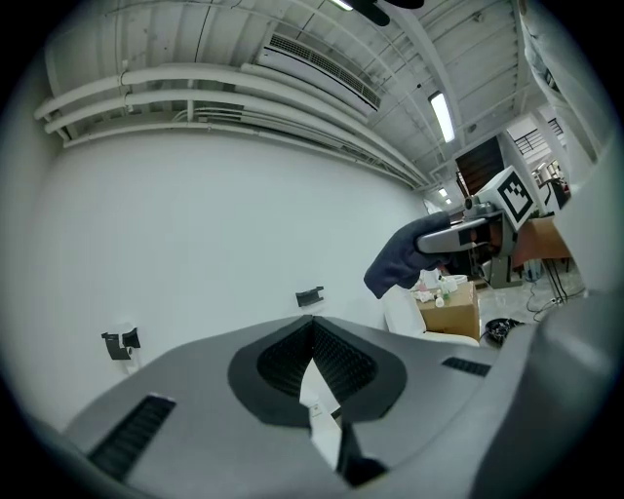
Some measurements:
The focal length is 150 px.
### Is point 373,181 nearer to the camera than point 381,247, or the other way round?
point 381,247

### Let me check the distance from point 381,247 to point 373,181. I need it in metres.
about 1.12 meters

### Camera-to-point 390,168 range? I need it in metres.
about 2.26 meters

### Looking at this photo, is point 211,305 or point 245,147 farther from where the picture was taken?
point 245,147

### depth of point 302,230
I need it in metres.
about 1.11 meters

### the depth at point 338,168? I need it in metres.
about 1.67 meters

